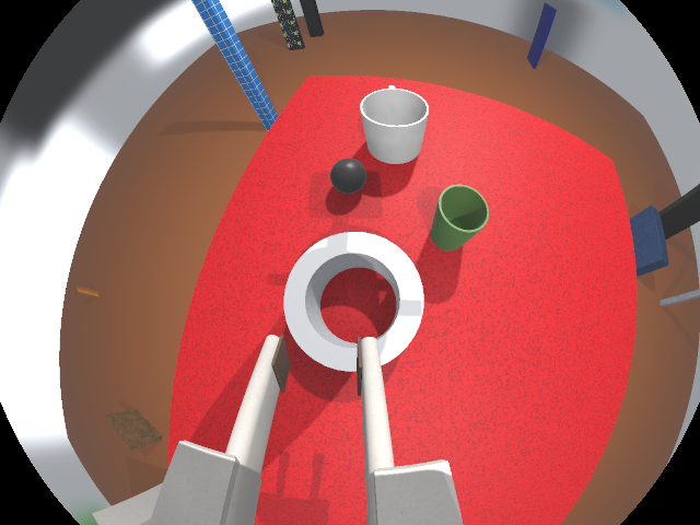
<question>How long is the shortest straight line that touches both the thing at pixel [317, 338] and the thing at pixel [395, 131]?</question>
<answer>Roughly 113mm.</answer>
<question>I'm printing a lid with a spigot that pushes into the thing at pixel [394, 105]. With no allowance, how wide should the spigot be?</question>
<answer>Roughly 71mm.</answer>
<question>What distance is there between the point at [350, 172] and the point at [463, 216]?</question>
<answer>Roughly 123mm.</answer>
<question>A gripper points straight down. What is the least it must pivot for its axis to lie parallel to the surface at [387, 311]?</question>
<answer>Roughly 90 deg.</answer>
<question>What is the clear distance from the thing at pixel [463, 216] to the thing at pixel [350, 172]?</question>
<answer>Roughly 82mm.</answer>
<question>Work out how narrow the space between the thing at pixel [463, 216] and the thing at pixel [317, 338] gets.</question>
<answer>Roughly 40mm.</answer>
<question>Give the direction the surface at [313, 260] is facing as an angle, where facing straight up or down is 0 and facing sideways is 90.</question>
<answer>Roughly 0 deg.</answer>
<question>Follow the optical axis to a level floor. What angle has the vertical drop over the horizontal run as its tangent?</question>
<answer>Roughly 73 deg.</answer>
